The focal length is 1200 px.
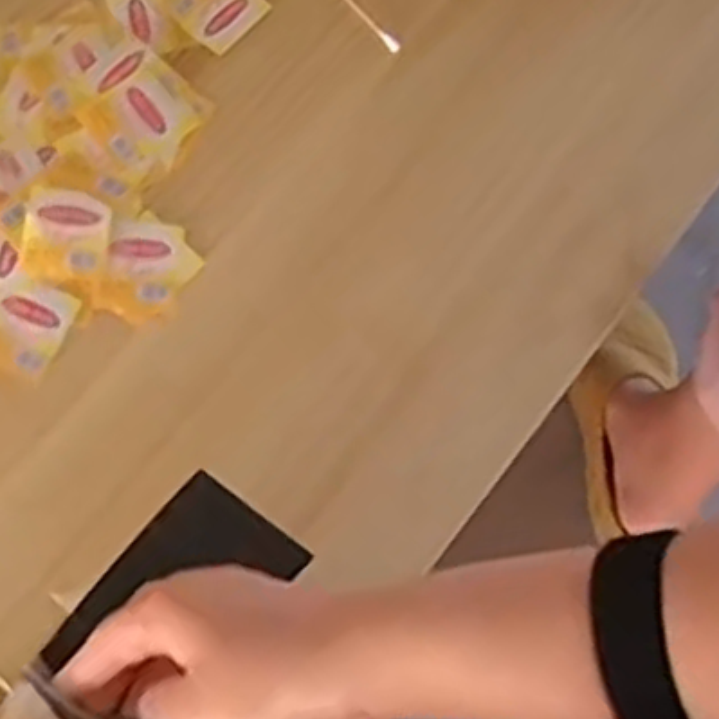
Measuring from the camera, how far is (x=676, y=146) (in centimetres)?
58.8

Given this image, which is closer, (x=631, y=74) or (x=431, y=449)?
(x=431, y=449)

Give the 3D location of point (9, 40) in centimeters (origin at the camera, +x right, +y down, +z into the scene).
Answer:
(-17.4, -15.8, 58.5)

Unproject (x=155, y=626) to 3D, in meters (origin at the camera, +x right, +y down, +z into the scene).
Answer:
(-0.073, 0.095, 0.431)

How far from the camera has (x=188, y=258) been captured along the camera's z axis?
553 millimetres

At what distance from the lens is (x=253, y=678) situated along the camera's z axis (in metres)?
0.397

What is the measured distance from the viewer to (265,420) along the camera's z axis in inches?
21.08

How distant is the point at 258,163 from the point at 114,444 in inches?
5.85

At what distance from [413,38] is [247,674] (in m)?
0.330

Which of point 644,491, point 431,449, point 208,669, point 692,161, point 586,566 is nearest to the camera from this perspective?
point 586,566

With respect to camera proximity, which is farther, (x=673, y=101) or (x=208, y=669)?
(x=673, y=101)

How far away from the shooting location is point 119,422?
534 millimetres

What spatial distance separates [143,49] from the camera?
576mm

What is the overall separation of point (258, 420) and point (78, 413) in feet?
0.264

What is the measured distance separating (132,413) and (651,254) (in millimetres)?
253

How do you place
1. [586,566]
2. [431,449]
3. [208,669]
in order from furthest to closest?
[431,449]
[208,669]
[586,566]

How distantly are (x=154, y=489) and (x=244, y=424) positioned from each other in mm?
48

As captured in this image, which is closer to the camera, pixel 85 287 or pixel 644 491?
pixel 85 287

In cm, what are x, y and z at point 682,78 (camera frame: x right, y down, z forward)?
(16.1, -14.0, 59.7)

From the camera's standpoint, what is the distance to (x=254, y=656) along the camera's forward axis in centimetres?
40.0

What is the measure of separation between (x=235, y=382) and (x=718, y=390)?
36.7cm

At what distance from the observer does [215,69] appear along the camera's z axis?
0.583m

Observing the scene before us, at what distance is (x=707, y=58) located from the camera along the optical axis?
601 mm
